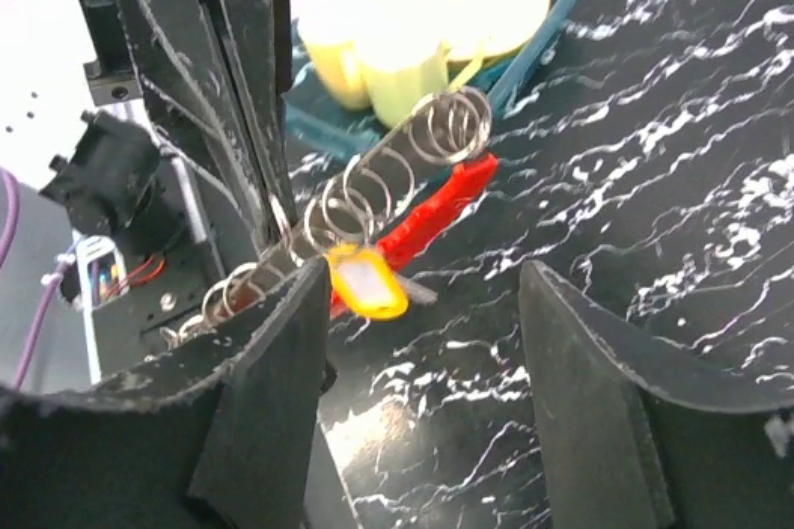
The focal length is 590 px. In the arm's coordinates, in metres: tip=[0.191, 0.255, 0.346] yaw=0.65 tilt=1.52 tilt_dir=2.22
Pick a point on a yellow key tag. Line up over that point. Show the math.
Yellow key tag: at (366, 285)
Going straight down, the gripper lands at: (501, 505)
Error right in the picture ≈ -0.029 m
Error up in the picture ≈ 0.026 m
Picture right, in the arm's axes = (cos(yaw), sin(yaw)) = (cos(0.65), sin(0.65)) = (0.796, 0.605)
Picture up, in the arm's axes = (-sin(yaw), cos(yaw)) = (-0.605, 0.796)
Move = error right × picture right + error up × picture up = -0.029 × (0.796, 0.605) + 0.026 × (-0.605, 0.796) = (-0.039, 0.003) m
Target = tip + move = (0.191, 0.255) + (-0.039, 0.003) = (0.152, 0.258) m
Distance to move = √((-0.039)² + 0.003²) = 0.039 m
Lined up already (within 0.02 m)? 0.039 ≥ 0.02, so no
